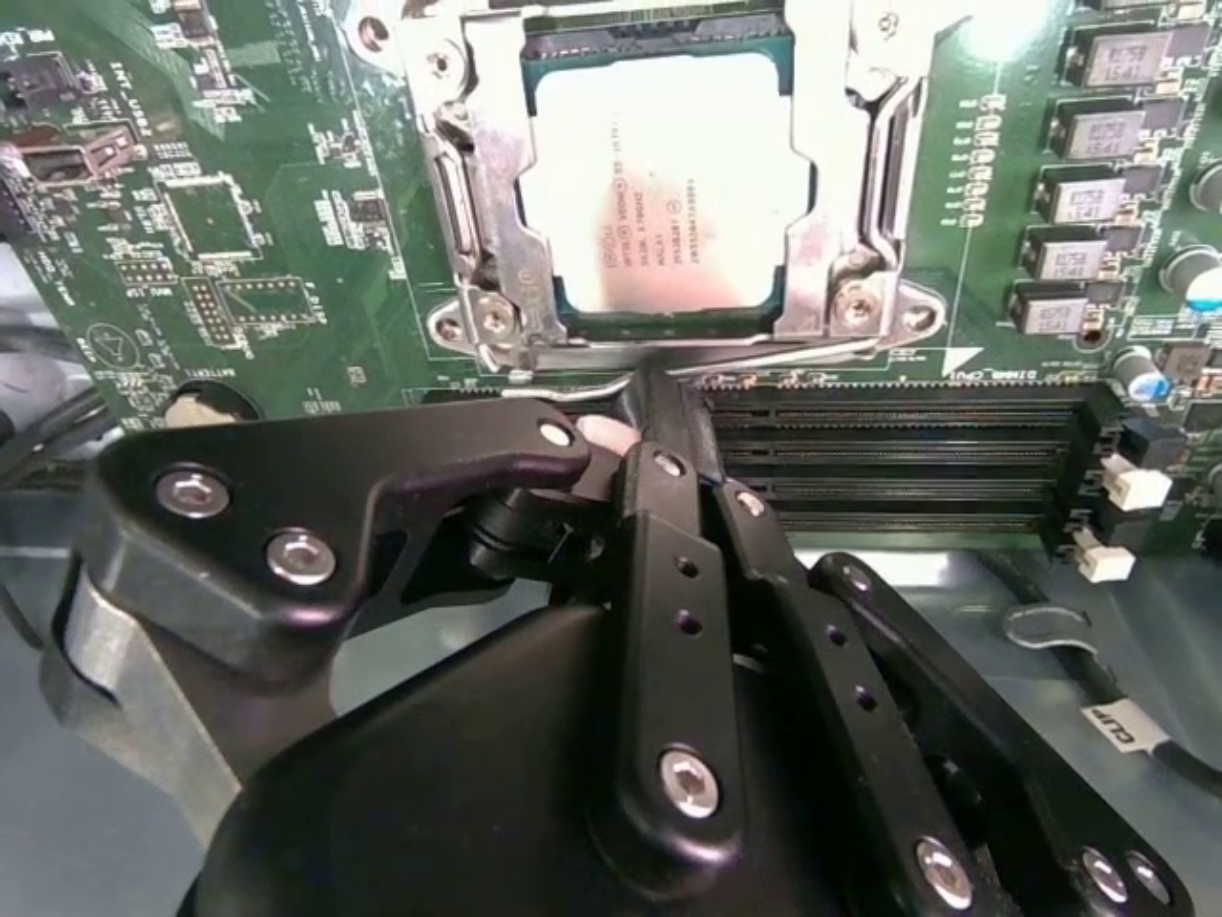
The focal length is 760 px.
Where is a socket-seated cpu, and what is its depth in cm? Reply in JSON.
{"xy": [659, 182], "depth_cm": 12.9}
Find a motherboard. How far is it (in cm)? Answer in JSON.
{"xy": [251, 251], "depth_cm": 15.7}
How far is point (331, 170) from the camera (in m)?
0.144
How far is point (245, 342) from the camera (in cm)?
17.2
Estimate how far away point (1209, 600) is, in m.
0.164
